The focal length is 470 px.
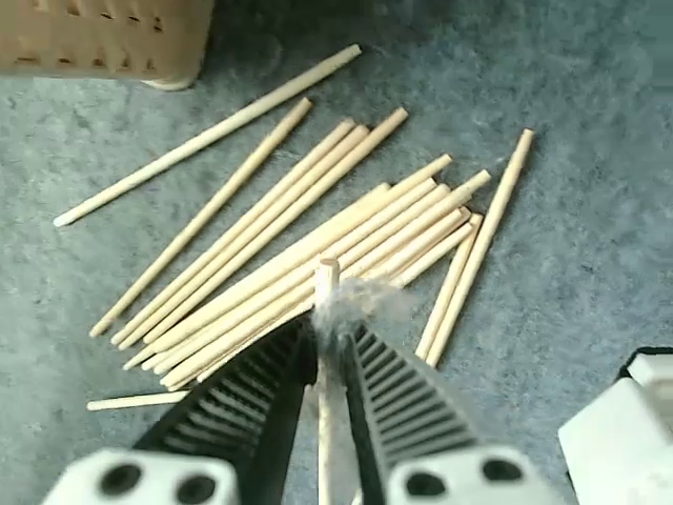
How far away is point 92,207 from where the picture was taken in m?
0.256

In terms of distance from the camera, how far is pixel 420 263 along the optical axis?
0.221 metres

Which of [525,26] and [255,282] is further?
[255,282]

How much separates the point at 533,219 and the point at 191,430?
171mm

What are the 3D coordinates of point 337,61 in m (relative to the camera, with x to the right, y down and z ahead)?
(0.000, -0.081, 0.201)

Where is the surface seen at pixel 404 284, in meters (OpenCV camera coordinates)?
(0.033, 0.015, 0.226)

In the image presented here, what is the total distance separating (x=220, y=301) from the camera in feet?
0.829

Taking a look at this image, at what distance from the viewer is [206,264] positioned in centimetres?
24.9

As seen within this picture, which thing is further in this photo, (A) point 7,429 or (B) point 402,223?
(A) point 7,429

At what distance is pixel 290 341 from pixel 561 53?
15.4cm

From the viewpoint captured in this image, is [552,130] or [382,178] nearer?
[552,130]

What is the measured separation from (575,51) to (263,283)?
0.556 feet

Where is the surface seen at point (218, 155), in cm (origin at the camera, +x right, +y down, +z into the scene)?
(-5.7, -4.8, 23.2)

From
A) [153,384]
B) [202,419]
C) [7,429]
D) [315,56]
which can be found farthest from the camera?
[7,429]

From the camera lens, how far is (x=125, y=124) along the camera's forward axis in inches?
9.41

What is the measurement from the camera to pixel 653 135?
7.35 inches

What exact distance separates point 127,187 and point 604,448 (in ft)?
0.800

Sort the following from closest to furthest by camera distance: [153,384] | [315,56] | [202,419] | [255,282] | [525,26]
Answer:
1. [202,419]
2. [525,26]
3. [315,56]
4. [255,282]
5. [153,384]

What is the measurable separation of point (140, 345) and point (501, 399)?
8.02 inches

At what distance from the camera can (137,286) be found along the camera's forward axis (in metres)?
0.263

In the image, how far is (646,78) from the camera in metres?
0.181

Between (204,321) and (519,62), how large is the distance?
0.195 metres

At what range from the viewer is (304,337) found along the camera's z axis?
0.416 ft
